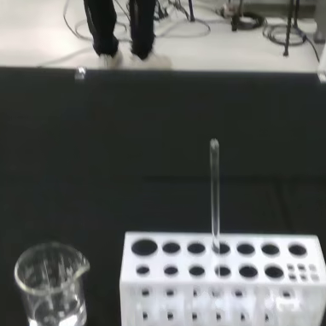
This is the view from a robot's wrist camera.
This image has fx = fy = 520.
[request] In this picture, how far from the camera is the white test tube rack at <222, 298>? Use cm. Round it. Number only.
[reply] 57
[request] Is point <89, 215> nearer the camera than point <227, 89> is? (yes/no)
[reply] yes
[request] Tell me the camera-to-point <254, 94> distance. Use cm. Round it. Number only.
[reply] 101
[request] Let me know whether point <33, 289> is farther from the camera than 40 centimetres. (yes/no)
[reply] yes
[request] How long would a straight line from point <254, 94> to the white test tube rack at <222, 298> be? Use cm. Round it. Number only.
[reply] 54
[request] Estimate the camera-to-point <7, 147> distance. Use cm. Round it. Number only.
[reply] 88
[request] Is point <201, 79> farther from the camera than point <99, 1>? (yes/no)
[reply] no
